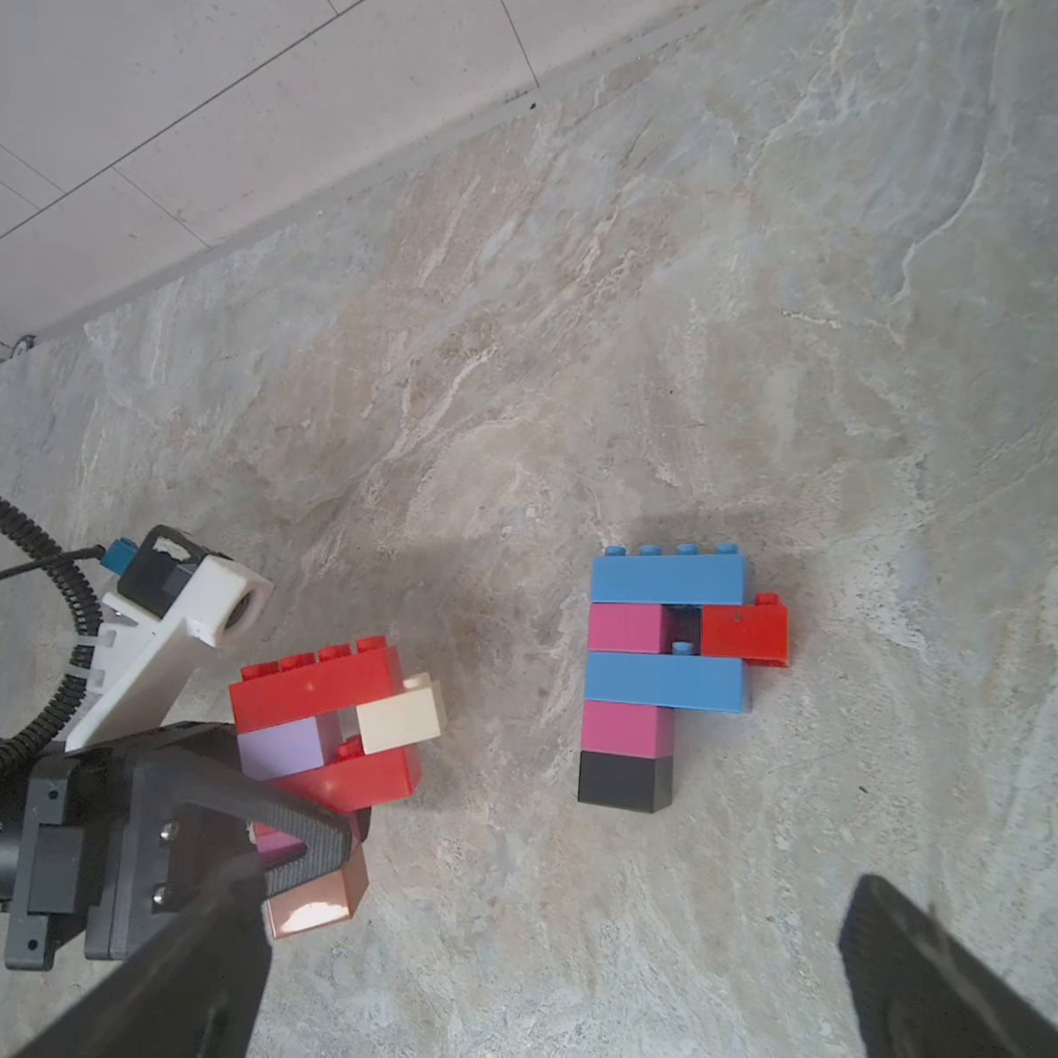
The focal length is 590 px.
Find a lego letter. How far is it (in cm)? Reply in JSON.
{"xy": [663, 677], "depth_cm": 23.8}
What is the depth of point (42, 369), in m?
0.614
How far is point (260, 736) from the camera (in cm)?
22.3
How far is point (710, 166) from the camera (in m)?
0.316
